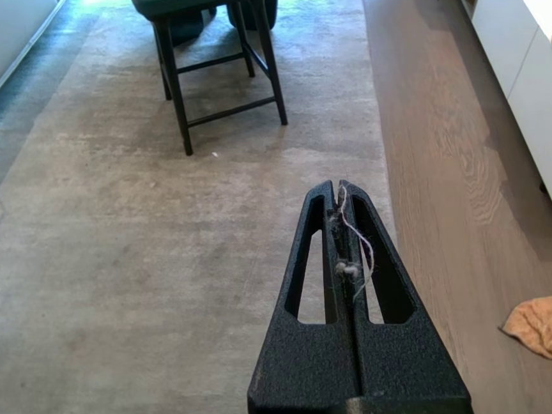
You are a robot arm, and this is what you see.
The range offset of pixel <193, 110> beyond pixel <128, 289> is 50 cm.
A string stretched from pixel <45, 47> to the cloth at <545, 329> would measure 251 cm.
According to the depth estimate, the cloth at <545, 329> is 106 cm from the camera.
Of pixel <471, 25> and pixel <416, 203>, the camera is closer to pixel <416, 203>.
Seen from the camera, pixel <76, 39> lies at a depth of 224 cm.
